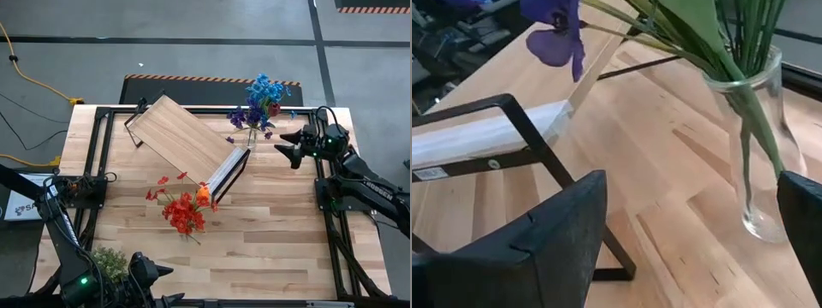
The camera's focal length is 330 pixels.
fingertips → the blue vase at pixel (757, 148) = 0.107 metres
